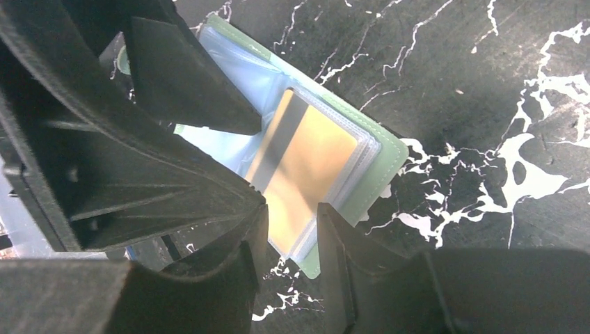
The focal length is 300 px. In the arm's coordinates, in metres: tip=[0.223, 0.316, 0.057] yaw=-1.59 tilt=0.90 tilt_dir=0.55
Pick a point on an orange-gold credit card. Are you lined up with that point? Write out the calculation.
Orange-gold credit card: pixel (308, 146)
Where the gripper would land, going straight down: (309, 194)
Error right in the image ≈ -0.001 m
Error up in the image ≈ 0.027 m
Image right, in the arm's axes = (cos(yaw), sin(yaw)) = (cos(-1.59), sin(-1.59)) = (-0.019, -1.000)
Image up, in the arm's axes = (-sin(yaw), cos(yaw)) = (1.000, -0.019)
Move = error right · image right + error up · image up = -0.001 · (-0.019, -1.000) + 0.027 · (1.000, -0.019) = (0.027, 0.000) m
Target = tip + move = (0.223, 0.316) + (0.027, 0.000) = (0.250, 0.316) m
Distance to move = √(0.027² + 0.000²) = 0.027 m
Lined up (within 0.02 m)? 0.027 ≥ 0.02, so no
